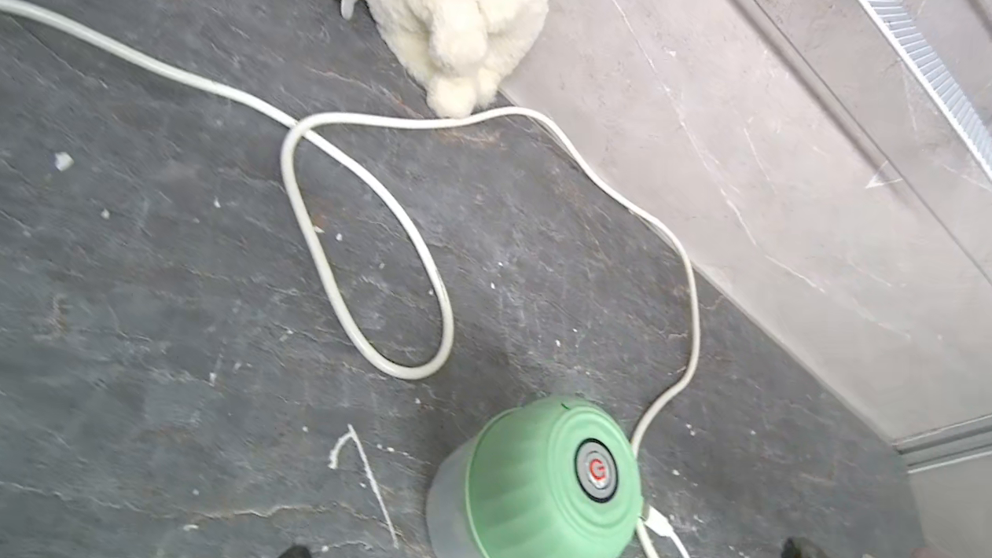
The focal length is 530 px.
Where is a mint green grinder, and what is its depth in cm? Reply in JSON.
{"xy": [532, 504], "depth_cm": 24.8}
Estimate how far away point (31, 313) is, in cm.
24.6
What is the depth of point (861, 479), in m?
0.69
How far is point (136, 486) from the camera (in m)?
0.24
